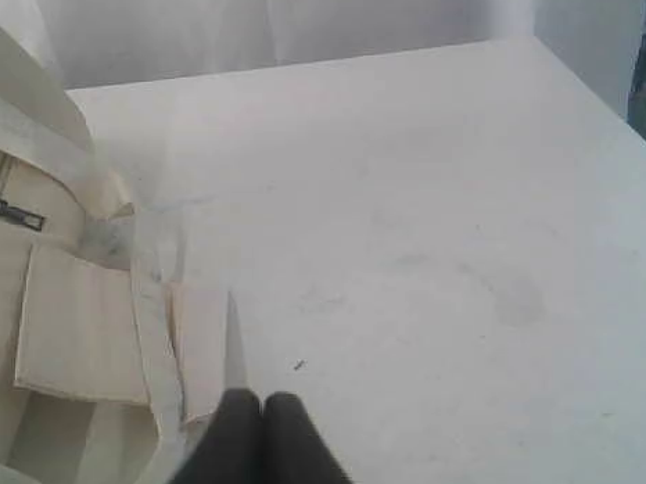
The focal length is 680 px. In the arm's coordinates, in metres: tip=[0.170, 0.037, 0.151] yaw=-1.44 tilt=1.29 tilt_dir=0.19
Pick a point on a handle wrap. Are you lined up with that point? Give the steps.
Handle wrap: at (85, 325)
Where the gripper would land if lowered vertically: below the picture
Offset right in the picture ≈ -0.110 m
Offset up in the picture ≈ 0.180 m
Picture right, in the arm's axes = (cos(yaw), sin(yaw)) = (cos(-1.44), sin(-1.44)) = (0.130, -0.991)
Picture up, in the arm's axes = (-sin(yaw), cos(yaw)) = (0.991, 0.130)
Move = offset right * picture right + offset up * picture up = -0.110 * (0.130, -0.991) + 0.180 * (0.991, 0.130) = (0.164, 0.132) m
Target = tip + move = (0.170, 0.037) + (0.164, 0.132) = (0.334, 0.169) m
Distance to move = sqrt(0.164^2 + 0.132^2) = 0.211 m
Lined up (within 0.02 m)? 0.211 >= 0.02, so no
